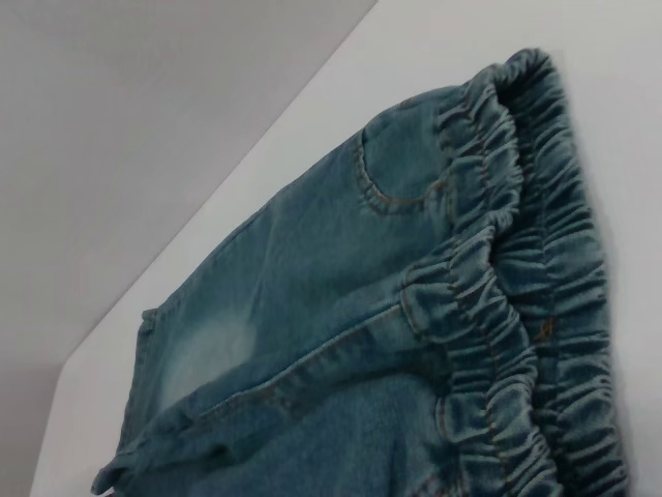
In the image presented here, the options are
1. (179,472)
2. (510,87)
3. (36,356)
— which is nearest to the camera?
(510,87)

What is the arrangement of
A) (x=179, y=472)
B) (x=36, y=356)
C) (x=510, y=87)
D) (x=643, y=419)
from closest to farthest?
(x=643, y=419) < (x=510, y=87) < (x=179, y=472) < (x=36, y=356)

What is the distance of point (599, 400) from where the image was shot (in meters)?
0.20

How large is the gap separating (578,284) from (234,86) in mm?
358

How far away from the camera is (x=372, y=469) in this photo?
0.835ft

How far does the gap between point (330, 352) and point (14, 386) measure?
94.5 cm

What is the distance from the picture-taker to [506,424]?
0.672 feet

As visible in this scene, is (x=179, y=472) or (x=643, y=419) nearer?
(x=643, y=419)

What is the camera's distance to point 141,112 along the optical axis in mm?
521

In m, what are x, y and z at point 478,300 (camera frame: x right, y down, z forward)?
(0.050, 0.018, 0.223)

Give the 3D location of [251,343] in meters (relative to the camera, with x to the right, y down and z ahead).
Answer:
(-0.058, 0.062, 0.419)

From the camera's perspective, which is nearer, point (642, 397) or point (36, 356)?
point (642, 397)

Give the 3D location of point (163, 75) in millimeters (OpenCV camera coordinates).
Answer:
(-135, -135, 487)

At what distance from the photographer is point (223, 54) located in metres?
0.47

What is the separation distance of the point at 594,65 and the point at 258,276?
0.27 m

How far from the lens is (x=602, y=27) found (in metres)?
0.25

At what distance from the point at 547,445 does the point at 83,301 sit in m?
0.72

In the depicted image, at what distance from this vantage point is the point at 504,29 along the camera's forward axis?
1.000 ft

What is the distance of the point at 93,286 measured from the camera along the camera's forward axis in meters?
0.77

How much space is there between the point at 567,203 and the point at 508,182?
0.92 inches

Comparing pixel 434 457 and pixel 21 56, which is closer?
pixel 434 457

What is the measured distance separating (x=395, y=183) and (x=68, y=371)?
749 millimetres

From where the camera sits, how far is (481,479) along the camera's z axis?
208 mm
